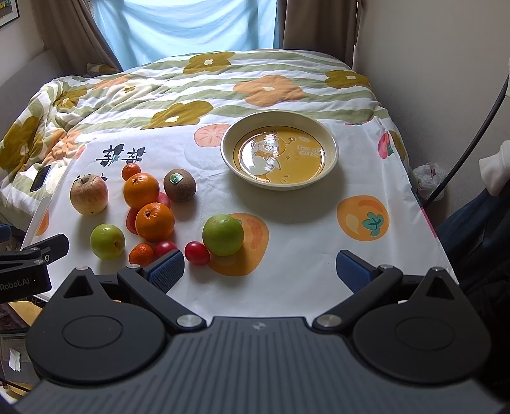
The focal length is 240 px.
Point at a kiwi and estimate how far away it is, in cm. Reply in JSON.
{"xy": [180, 185], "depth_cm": 34.3}
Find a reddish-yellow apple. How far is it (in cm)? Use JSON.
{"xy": [89, 194], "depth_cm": 31.3}
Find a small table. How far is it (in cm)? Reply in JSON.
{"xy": [398, 178], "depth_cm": 33.4}
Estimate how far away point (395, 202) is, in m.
0.328
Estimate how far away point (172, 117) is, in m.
0.830
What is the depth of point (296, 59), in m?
1.118
